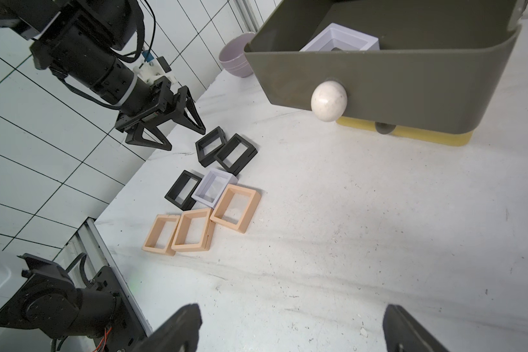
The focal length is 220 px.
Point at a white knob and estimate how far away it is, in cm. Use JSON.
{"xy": [329, 100], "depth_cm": 16.4}
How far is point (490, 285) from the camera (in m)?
0.220
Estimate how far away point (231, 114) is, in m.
0.543
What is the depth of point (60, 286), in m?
0.295
